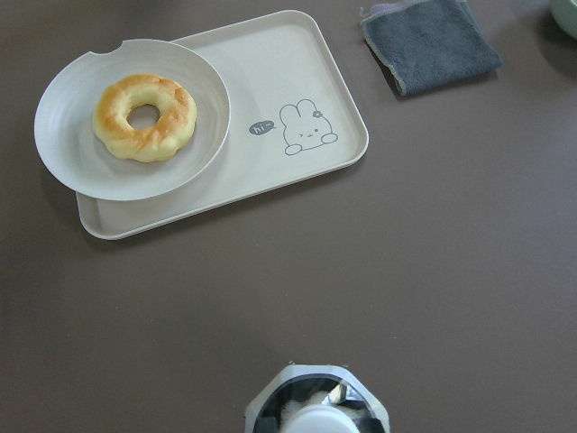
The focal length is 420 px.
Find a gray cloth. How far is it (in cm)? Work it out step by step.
Position in the image: (429, 42)
Edges: (376, 55), (477, 25)
Size in pixels = sqrt((477 - 376)^2 + (55 - 25)^2) = 105 px
Actual size: about 12.8 cm
Depth = focal length * actual size / size in pixels = 420 * 12.8 / 105 = 51.2 cm
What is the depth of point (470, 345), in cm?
37.7
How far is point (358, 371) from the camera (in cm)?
37.1
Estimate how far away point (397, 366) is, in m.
0.372
